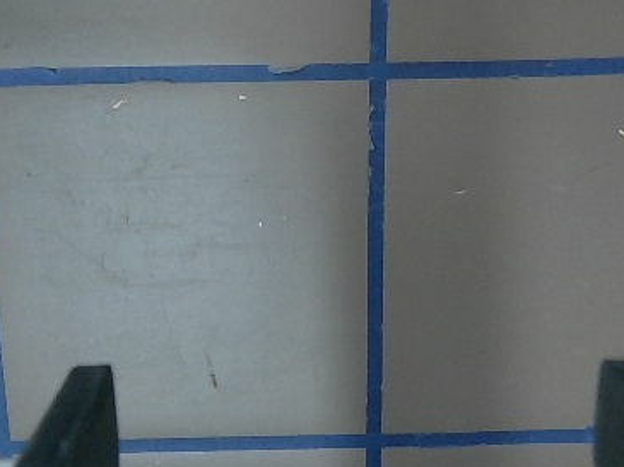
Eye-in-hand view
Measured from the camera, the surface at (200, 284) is 495mm away.
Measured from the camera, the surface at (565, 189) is 485mm away.
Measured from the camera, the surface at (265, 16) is 452mm away.
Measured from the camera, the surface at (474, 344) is 511mm away.
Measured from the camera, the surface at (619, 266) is 499mm away.
